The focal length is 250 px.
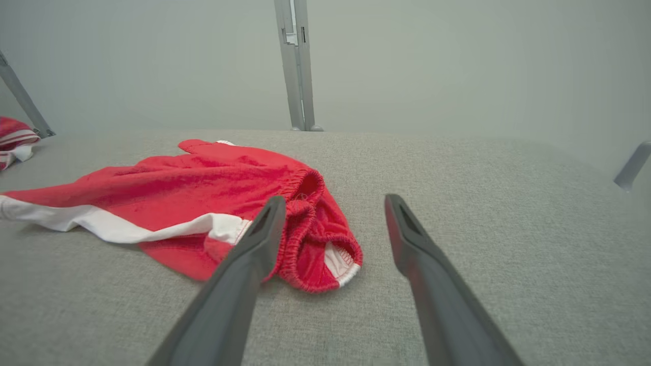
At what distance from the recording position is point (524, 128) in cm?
68.0

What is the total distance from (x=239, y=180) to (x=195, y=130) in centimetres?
29.3

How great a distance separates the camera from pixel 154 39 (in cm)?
67.0

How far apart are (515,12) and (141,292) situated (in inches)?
31.88

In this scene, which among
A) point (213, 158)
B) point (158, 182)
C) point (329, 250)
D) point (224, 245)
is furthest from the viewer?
point (213, 158)

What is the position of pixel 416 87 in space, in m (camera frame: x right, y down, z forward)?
(0.241, -0.250, 0.661)

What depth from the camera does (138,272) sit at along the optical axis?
206 mm

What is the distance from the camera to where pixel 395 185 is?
0.29 m

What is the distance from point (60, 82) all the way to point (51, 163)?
2.199 ft

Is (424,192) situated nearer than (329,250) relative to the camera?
No

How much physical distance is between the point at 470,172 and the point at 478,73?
45.3 centimetres

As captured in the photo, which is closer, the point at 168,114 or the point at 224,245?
the point at 224,245

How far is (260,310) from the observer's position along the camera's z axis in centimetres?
17.9

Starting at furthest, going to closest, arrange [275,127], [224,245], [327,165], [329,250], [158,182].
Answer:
[275,127]
[327,165]
[158,182]
[329,250]
[224,245]

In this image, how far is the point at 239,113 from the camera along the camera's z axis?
0.77m

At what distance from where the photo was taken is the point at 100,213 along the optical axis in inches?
9.42

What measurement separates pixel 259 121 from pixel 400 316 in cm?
70.8

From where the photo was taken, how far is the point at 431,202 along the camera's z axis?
264 millimetres

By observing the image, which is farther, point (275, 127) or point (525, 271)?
point (275, 127)

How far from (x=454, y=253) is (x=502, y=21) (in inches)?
24.28

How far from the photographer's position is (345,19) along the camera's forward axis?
1.951 ft

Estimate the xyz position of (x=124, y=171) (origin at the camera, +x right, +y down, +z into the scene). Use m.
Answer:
(-0.206, -0.011, 0.252)

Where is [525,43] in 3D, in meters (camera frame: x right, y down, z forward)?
(0.466, -0.324, 0.567)
